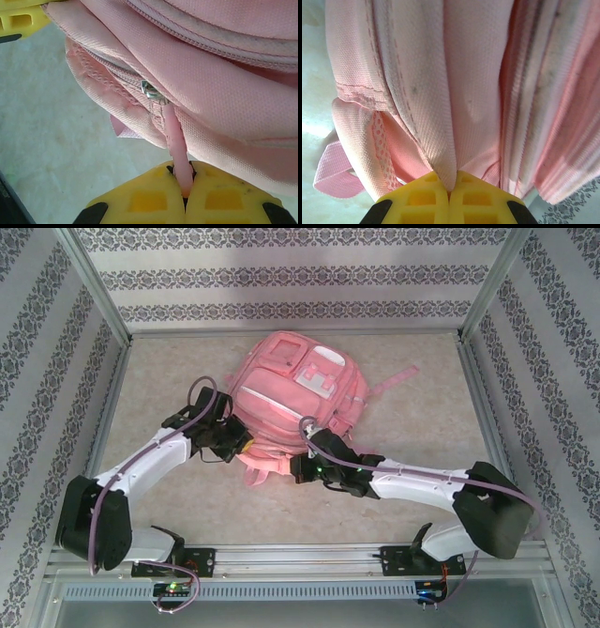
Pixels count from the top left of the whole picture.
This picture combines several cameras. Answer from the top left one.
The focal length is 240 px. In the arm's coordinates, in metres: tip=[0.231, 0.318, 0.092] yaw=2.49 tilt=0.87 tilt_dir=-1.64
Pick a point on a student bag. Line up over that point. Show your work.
Student bag: pixel (247, 56)
Where the gripper would land: (255, 162)
Gap right in the image ≈ 0.026 m (as if seen from straight overhead; perspective puts the point's pixel left of the landing spot)
Gap up in the image ≈ 0.044 m
Image right, in the arm's axes = (cos(yaw), sin(yaw)) = (cos(2.49), sin(2.49)) = (-0.795, 0.606)
Image up, in the arm's axes = (-sin(yaw), cos(yaw)) = (-0.606, -0.795)
Move = gap right × image right + gap up × image up = 0.026 × (-0.795, 0.606) + 0.044 × (-0.606, -0.795) = (-0.047, -0.019) m
Target = tip + move = (0.231, 0.318) + (-0.047, -0.019) = (0.184, 0.299) m
Length of the move = √((-0.047)² + (-0.019)²) = 0.051 m
Lined up before moving (within 0.02 m)? 0.051 ≥ 0.02, so no
